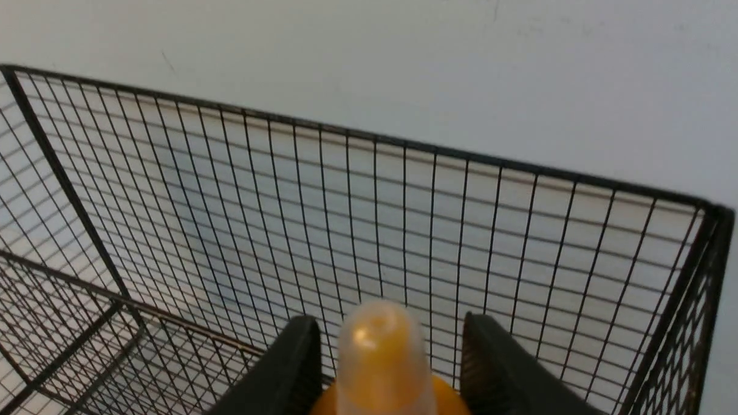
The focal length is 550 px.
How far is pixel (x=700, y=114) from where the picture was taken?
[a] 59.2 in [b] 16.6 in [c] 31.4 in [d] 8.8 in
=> [d] 8.8 in
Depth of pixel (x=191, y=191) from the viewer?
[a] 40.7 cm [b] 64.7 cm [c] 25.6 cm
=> [a] 40.7 cm
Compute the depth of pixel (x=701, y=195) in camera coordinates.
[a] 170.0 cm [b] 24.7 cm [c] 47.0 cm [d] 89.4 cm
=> [b] 24.7 cm
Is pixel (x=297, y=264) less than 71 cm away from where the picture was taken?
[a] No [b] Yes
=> [b] Yes
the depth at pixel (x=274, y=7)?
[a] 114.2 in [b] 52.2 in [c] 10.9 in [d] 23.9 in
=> [c] 10.9 in
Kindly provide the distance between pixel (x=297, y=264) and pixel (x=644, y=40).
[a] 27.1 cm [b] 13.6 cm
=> [a] 27.1 cm
